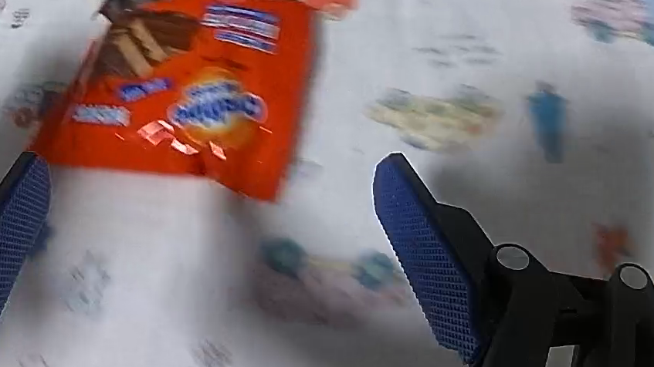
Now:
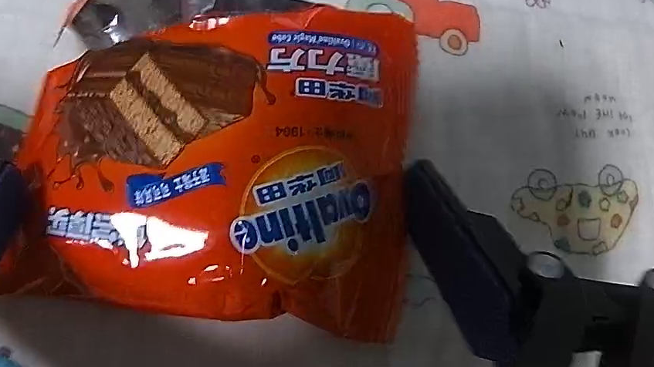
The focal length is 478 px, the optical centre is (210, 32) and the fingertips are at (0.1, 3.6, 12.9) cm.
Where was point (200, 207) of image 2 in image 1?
[158, 102]
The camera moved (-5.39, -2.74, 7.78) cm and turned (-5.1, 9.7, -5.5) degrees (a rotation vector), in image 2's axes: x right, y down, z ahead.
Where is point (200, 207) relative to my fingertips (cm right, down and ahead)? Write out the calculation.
Match in image 1: (158, 102)
Lens distortion: small
Corrected for the turn = (158, 102) rotated by (5.1, -9.7, 5.5) degrees = (70, 51)
Disparity in y = 51 - 207 = -156 px
Pixels from centre = 51 - 32 = 19 px
Depth = (focal length * move down - pixels from centre * move ahead) / disparity = (478 * (-2.74) - 19 * 7.78) / (-156) = (-1309.72 - 147.82) / (-156) = -1457.54 / (-156) = 9.3 cm
Right of the camera ~ -0.2 cm
Down from the camera ~ 3.6 cm
From the fingertips = (right, down, depth) - fingertips = (-0.2, 3.6, 9.3) - (0.1, 3.6, 12.9) = (-0.3, 0.0, -3.6) cm
Is that point where the fingertips would close? maybe
